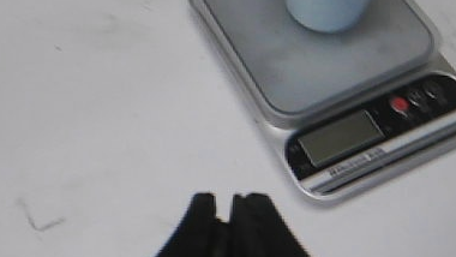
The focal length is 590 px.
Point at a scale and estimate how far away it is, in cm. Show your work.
Position in the image: (354, 106)
Edges: (248, 103), (418, 8)
Size in pixels = sqrt((418 - 248)**2 + (103 - 8)**2) = 195 px
True size ~ 14.5 cm
Depth = focal length * true size / size in pixels = 590 * 14.5 / 195 = 43.9 cm
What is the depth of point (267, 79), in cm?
40.2
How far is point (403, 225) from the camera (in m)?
0.387
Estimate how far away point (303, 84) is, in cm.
40.0
